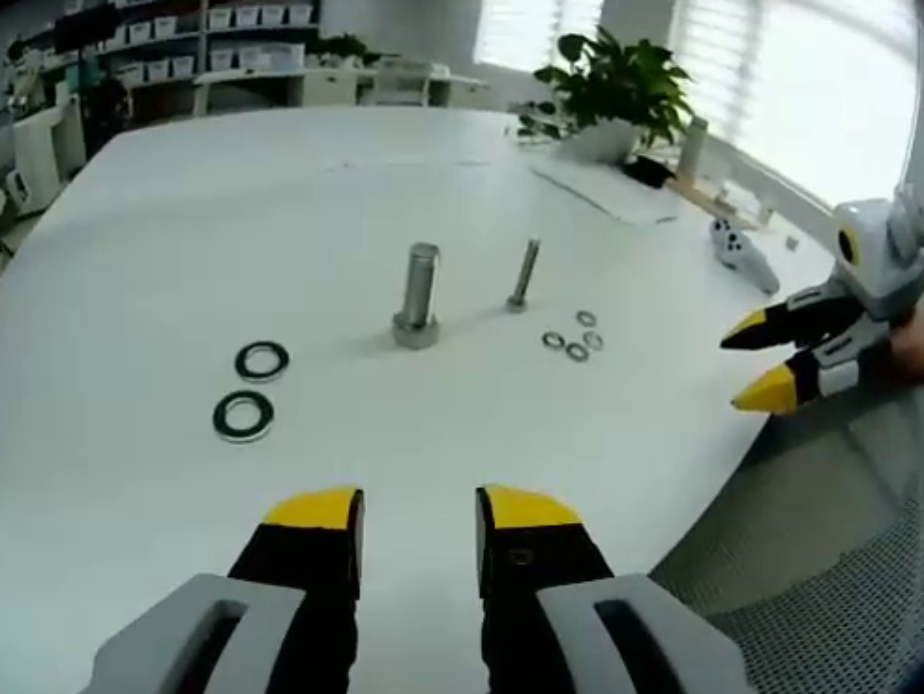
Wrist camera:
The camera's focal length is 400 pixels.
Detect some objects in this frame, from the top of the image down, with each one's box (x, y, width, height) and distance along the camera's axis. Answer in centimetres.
white storage bin: [261, 6, 26, 20], 345.8 cm
white storage bin: [234, 6, 27, 22], 334.4 cm
white storage bin: [208, 8, 24, 22], 321.2 cm
green potted plant: [519, 26, 174, 135], 75.6 cm
white storage bin: [238, 45, 34, 26], 363.0 cm
white storage bin: [172, 54, 23, 25], 334.5 cm
white storage bin: [146, 58, 25, 25], 322.8 cm
white game controller: [708, 218, 72, 76], 46.5 cm
large metal bolt: [506, 238, 34, 75], 31.4 cm
large metal bolt: [392, 242, 47, 109], 26.3 cm
small metal ring: [212, 390, 62, 53], 19.8 cm

